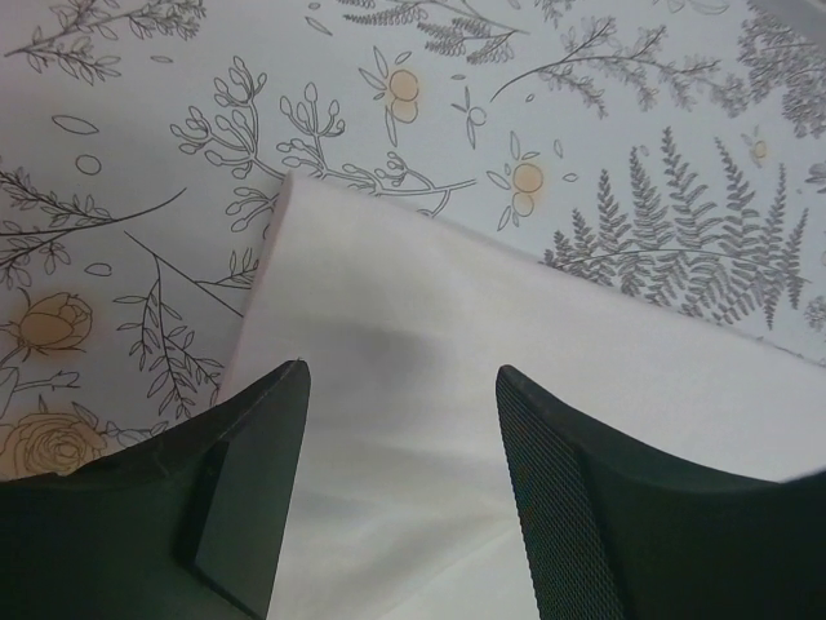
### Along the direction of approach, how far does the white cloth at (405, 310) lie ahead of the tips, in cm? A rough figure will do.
4 cm

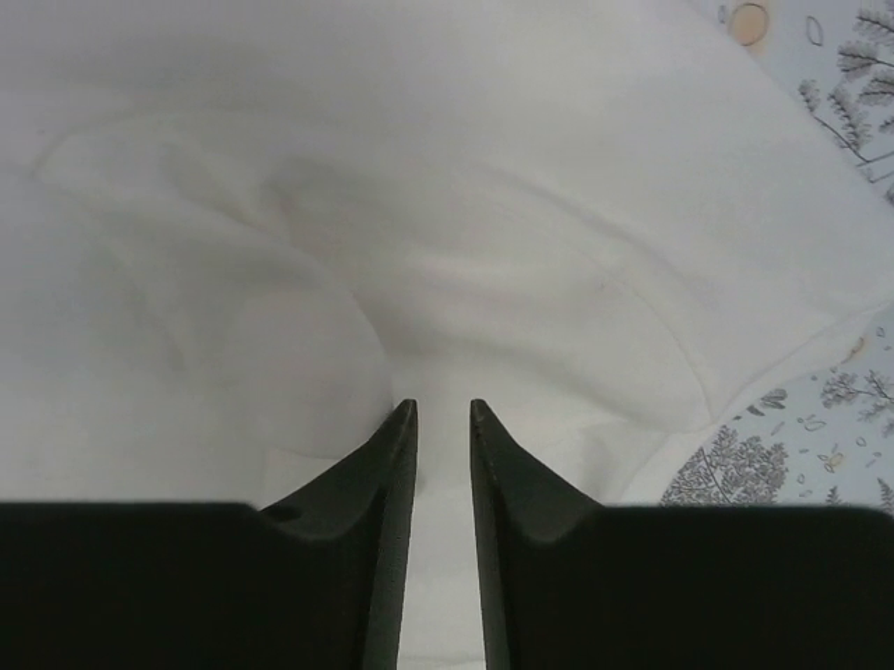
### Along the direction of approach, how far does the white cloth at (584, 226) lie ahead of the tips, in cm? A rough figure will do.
5 cm

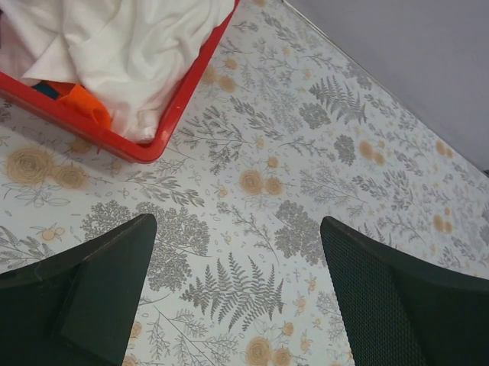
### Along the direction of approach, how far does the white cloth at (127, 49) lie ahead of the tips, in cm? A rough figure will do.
23 cm

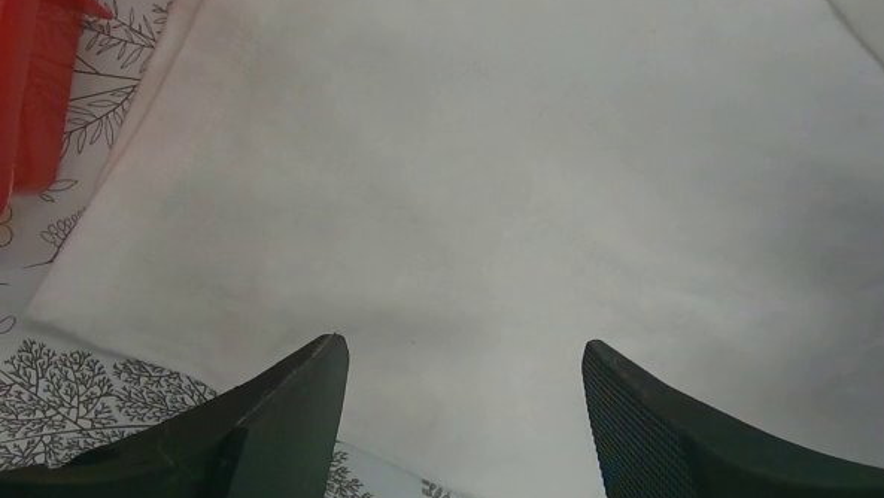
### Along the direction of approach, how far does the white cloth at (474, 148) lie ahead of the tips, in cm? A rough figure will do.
9 cm

